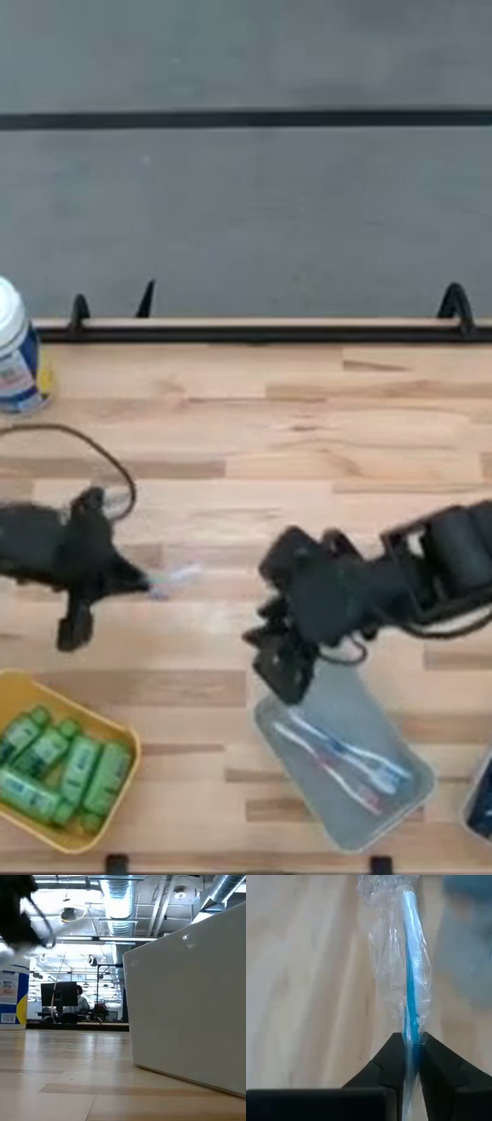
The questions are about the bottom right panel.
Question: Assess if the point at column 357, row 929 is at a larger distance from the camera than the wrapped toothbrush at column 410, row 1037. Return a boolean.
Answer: true

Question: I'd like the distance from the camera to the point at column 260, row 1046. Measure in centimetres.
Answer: 24.0 centimetres

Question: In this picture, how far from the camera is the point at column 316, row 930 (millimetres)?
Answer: 349 millimetres

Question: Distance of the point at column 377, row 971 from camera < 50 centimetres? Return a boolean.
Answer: true

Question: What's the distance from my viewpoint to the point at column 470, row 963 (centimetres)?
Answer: 32.6 centimetres

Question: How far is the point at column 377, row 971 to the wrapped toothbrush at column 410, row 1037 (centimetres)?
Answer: 21.7 centimetres

